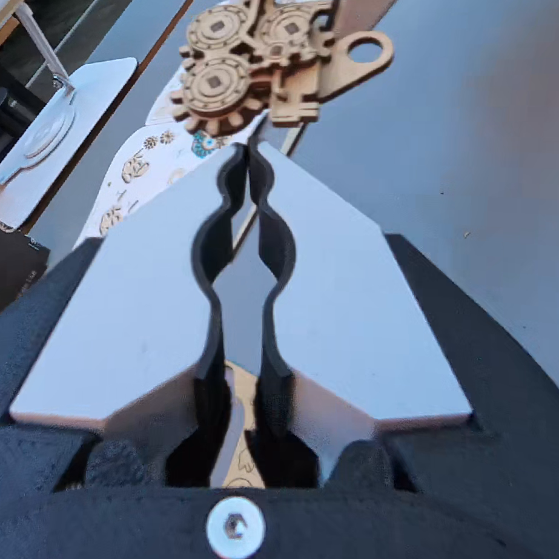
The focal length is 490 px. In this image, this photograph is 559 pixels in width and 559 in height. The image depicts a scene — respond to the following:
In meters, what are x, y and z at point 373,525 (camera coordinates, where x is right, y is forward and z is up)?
(0.009, 0.057, -0.024)

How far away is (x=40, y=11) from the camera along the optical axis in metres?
4.17

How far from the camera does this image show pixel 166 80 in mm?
415

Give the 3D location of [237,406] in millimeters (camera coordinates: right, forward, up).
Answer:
(-19, 220, -50)

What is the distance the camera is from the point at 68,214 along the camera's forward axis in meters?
0.39

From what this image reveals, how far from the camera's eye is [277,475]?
0.20 metres

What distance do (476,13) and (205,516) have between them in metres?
0.28

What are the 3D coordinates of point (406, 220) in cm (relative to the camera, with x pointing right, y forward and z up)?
(5.5, 21.4, 2.8)

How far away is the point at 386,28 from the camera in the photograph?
0.28 m

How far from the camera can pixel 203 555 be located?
0.178ft

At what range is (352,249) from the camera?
3.69 inches

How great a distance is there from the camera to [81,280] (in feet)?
0.28

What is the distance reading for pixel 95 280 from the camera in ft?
0.28
